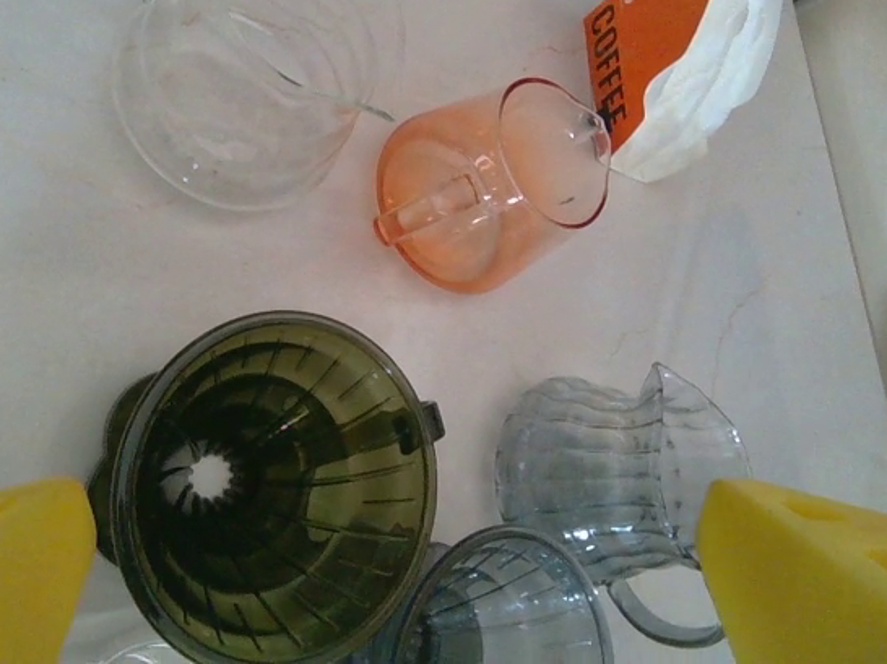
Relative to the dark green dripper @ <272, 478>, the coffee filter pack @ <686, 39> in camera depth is farther.
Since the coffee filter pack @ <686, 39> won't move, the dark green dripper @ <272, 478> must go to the right in the image to meet it.
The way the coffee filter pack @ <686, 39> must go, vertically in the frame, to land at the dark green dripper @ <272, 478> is down.
